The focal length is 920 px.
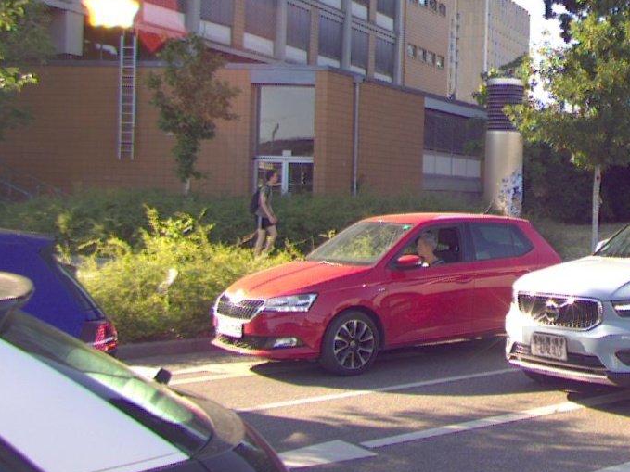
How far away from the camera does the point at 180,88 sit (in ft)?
73.7

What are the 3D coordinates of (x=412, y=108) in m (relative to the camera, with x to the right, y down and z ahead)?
(3.44, -4.30, 32.09)

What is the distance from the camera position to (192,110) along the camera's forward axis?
2267 cm

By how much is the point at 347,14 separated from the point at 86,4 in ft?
65.5

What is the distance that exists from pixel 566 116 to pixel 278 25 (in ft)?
111

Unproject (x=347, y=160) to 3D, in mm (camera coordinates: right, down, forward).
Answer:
(1059, -2231, 28686)

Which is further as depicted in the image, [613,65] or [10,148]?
[10,148]

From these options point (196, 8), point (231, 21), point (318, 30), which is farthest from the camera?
point (318, 30)

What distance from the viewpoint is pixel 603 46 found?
14.9 meters

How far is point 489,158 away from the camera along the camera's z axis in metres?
22.1

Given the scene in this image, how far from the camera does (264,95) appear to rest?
29.5m

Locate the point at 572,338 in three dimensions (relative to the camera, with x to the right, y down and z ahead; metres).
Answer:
(1.97, 0.77, 6.87)

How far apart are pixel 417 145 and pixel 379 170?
282 cm

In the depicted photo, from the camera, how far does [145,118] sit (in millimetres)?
30157

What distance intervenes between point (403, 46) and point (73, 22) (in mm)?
28113

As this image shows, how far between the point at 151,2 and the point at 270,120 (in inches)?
487

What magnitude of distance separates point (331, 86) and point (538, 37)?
43.5 ft

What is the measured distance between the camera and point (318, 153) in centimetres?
2780

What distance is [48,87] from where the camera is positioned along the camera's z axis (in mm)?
31489

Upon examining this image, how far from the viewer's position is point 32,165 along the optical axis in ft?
104

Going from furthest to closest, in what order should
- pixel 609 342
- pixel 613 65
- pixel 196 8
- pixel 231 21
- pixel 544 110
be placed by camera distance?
1. pixel 231 21
2. pixel 196 8
3. pixel 544 110
4. pixel 613 65
5. pixel 609 342

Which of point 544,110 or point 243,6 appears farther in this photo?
point 243,6

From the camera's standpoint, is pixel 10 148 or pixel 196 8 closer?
pixel 10 148
